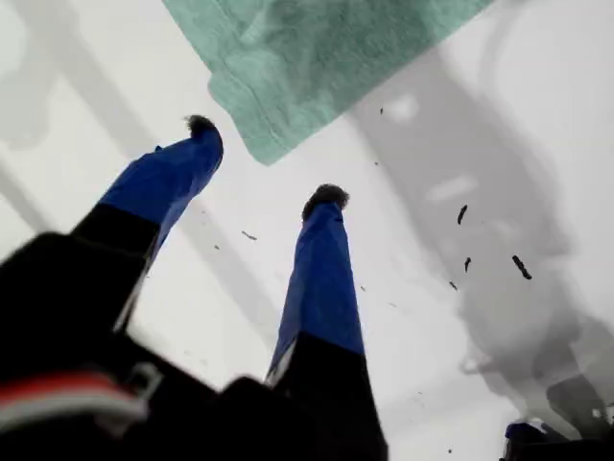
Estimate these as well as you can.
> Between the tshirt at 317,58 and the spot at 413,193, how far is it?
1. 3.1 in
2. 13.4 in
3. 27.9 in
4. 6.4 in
1
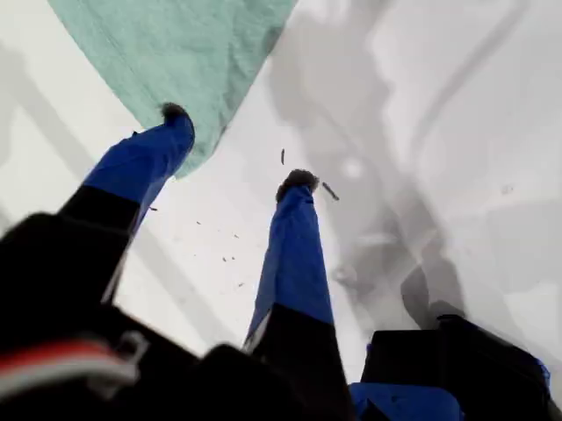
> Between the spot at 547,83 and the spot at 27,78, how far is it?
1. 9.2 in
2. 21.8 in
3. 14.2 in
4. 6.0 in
3
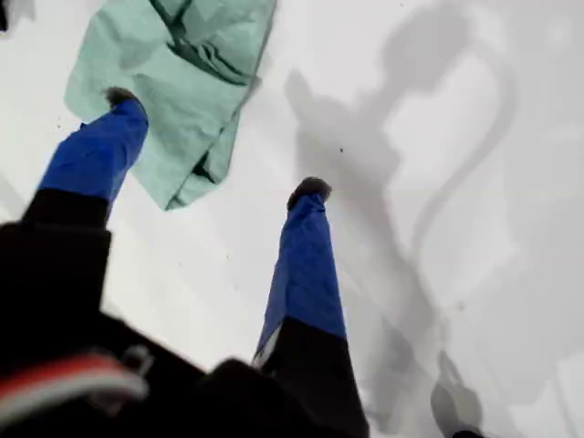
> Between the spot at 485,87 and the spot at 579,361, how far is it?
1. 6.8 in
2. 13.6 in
1
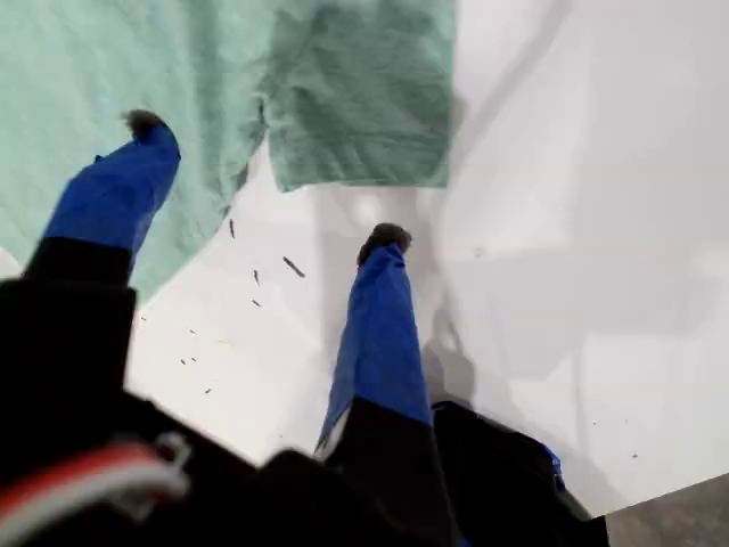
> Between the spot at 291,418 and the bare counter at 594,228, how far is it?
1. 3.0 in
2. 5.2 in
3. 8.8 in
3
